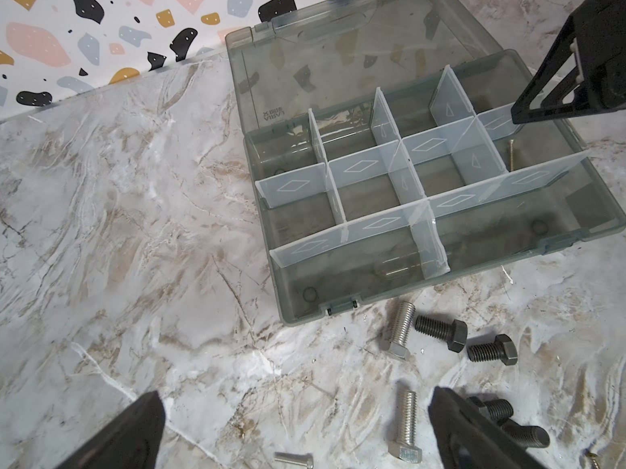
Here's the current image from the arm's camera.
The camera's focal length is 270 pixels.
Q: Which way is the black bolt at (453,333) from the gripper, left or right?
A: right
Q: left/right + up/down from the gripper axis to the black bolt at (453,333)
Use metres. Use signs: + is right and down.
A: 0.14, 0.08
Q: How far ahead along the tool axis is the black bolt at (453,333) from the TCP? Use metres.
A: 0.12
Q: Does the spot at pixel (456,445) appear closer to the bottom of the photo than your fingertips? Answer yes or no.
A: Yes
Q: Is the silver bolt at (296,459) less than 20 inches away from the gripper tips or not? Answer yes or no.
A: Yes
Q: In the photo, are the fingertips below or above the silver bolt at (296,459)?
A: Above
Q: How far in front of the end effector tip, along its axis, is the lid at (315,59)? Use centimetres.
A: 39
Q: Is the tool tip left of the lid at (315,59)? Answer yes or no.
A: Yes
